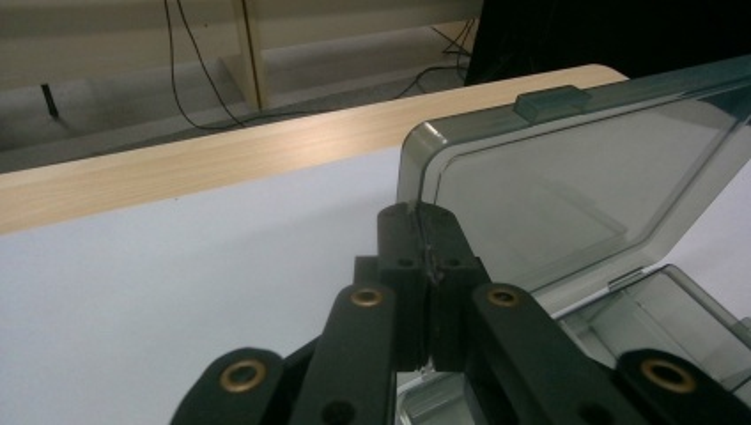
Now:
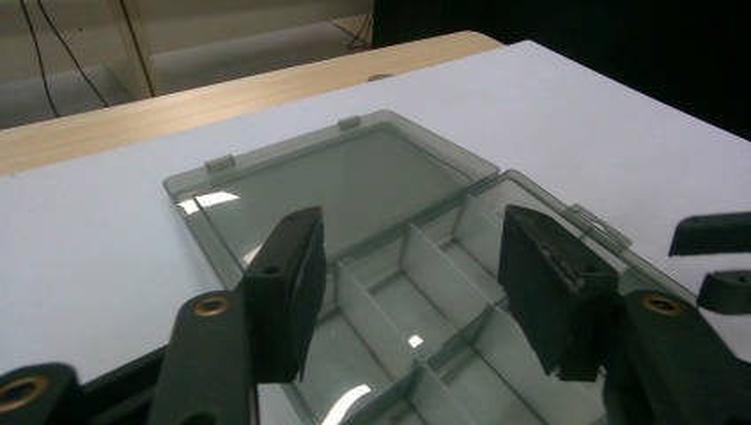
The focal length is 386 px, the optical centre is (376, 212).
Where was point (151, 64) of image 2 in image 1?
[259, 60]
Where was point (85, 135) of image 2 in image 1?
[228, 156]
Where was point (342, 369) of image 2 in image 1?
out of view
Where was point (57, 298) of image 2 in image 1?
[212, 332]
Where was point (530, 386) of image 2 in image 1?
out of view
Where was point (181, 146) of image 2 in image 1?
[316, 182]
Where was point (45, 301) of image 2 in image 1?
[202, 334]
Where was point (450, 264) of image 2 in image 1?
hidden
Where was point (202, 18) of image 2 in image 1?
[311, 18]
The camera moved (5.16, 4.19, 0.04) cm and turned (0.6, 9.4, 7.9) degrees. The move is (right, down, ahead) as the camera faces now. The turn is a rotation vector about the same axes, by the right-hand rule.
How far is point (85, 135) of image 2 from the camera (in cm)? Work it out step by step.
Same point in image 1: (228, 156)
Lens distortion: small
Corrected for the turn = (228, 156) rotated by (-0.6, -9.4, -7.9) degrees = (143, 183)
Disparity in x = 143 - 85 = 58 px
Pixels from centre = 143 - 376 = -233 px
Depth = (focal length * move right - pixels from centre * move ahead) / disparity = (386 * 5.16 - (-233) * 0.04) / 58 = (1991.76 - (-9.32)) / 58 = 2001.08 / 58 = 34.5 cm
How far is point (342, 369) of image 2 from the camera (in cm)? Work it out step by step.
Same point in image 1: out of view, so can't triangulate
Estimated depth: about 19.8 cm
